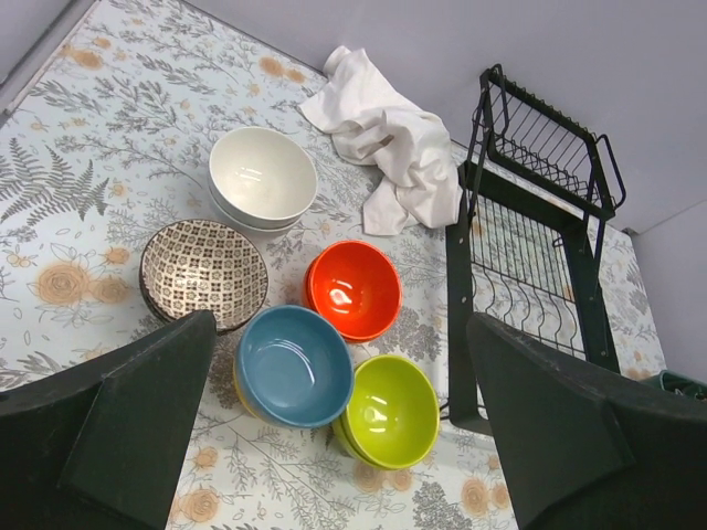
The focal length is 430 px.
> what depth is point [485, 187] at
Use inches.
Approx. 28.6 in
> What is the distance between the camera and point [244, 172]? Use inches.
Approx. 18.2 in
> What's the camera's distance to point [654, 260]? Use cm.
Approx. 95.3 cm
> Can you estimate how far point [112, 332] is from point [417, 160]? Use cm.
Approx. 44.9 cm
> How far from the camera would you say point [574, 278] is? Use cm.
Approx. 74.9 cm
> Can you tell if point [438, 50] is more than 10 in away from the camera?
Yes
